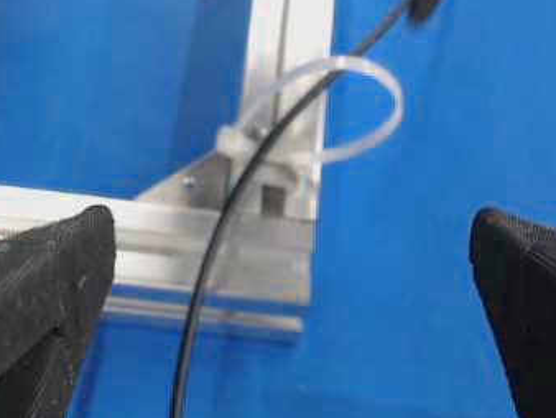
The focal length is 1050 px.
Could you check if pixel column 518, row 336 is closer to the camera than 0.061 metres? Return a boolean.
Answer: False
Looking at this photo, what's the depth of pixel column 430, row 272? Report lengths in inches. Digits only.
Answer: 14.0
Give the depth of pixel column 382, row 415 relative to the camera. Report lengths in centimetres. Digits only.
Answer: 32.6
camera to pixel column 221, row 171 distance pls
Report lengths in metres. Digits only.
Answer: 0.340
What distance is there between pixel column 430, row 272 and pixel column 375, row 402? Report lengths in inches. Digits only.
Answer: 2.1
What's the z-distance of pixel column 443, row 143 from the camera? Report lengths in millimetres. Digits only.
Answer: 387
